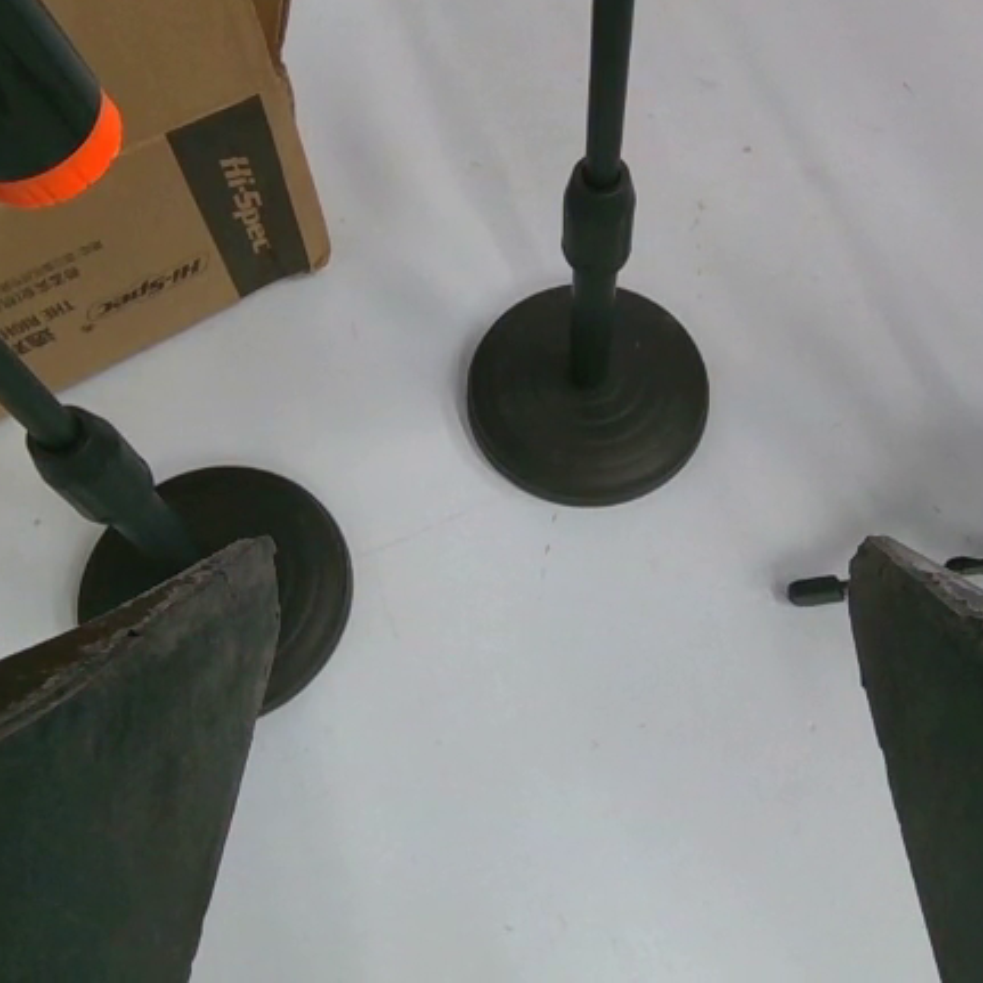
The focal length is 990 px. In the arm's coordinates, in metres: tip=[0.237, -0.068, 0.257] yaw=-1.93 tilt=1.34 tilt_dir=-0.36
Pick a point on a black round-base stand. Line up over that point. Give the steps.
Black round-base stand: at (233, 502)
Where the gripper would land: (569, 788)
Gap right in the image ≈ -0.140 m
Gap up in the image ≈ 0.111 m
Image right, in the arm's axes = (cos(yaw), sin(yaw)) = (cos(-1.93), sin(-1.93)) = (-0.352, -0.936)
Image up, in the arm's axes = (-sin(yaw), cos(yaw)) = (0.936, -0.352)
Move = gap right × image right + gap up × image up = -0.140 × (-0.352, -0.936) + 0.111 × (0.936, -0.352) = (0.153, 0.092) m
New position = tip + move = (0.237, -0.068) + (0.153, 0.092) = (0.390, 0.024) m
Distance to move = √(0.153² + 0.092²) = 0.179 m
Lined up already (within 0.02 m)? 0.179 ≥ 0.02, so no
